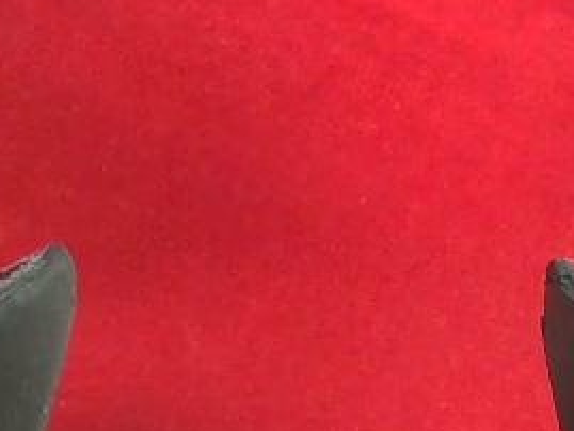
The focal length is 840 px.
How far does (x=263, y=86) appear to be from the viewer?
413 millimetres

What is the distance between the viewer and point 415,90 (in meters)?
0.452

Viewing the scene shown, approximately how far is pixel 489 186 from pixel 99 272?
224 millimetres

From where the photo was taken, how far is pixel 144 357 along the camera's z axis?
1.217 feet

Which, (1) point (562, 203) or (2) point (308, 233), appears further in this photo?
(1) point (562, 203)

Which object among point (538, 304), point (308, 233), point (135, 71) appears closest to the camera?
point (135, 71)

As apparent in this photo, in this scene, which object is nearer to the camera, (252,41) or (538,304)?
(252,41)

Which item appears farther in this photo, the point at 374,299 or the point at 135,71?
the point at 374,299

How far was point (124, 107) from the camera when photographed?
0.381 metres

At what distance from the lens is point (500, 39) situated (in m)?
0.484

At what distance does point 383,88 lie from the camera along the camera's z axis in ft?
1.454

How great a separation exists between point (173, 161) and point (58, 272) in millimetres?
245

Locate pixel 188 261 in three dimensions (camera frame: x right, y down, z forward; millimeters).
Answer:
(-44, 20, 385)

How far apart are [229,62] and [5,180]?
119 millimetres

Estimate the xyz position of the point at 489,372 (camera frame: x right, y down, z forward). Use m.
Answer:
(0.111, 0.085, 0.452)

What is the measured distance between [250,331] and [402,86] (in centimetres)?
15.7

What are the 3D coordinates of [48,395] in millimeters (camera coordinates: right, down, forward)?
(-39, 30, 142)

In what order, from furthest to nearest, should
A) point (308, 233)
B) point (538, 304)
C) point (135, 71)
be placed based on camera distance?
point (538, 304), point (308, 233), point (135, 71)

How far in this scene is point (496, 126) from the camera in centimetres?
47.4

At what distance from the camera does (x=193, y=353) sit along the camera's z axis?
38.1 centimetres

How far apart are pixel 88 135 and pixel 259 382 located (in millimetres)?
137

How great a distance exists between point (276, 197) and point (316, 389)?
9.5 centimetres

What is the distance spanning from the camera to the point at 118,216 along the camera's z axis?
1.225 feet
